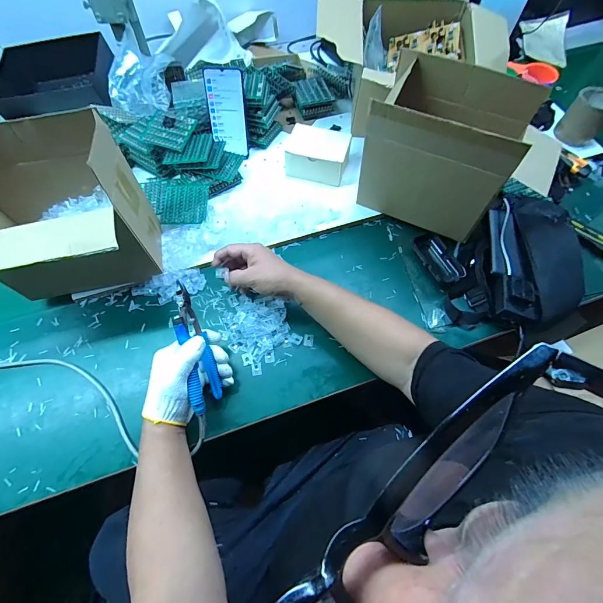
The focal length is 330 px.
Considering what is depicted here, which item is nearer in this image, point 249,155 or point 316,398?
point 316,398

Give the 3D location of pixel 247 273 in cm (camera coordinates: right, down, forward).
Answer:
(-8.3, -4.3, 50.4)

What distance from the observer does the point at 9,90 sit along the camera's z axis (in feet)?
2.46

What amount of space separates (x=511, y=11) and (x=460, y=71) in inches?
17.36

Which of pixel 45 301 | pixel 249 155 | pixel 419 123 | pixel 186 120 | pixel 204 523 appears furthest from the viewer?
pixel 249 155

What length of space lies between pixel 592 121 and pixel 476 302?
20.40 inches

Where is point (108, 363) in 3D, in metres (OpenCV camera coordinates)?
(-0.316, 0.102, 0.536)

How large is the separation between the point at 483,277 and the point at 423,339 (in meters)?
0.20

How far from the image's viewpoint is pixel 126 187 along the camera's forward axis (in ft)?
1.65

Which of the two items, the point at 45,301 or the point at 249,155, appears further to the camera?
the point at 249,155

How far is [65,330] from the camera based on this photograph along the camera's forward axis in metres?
0.56

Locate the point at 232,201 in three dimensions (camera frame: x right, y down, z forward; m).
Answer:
(-0.140, -0.202, 0.662)

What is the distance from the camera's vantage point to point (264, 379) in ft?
1.75

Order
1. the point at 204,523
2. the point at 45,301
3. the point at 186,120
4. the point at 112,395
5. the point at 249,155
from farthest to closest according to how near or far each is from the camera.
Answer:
the point at 249,155 > the point at 186,120 > the point at 45,301 > the point at 112,395 > the point at 204,523

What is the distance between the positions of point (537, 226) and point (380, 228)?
0.28m

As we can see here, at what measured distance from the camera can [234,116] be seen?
0.67 m

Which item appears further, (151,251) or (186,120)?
(186,120)

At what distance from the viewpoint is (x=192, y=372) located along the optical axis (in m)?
0.44

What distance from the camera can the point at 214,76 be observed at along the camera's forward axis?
629mm

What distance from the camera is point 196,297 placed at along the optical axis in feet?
1.92

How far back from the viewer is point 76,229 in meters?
0.43

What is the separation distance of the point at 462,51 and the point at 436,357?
0.60 meters

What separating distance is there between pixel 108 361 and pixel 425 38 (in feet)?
2.81
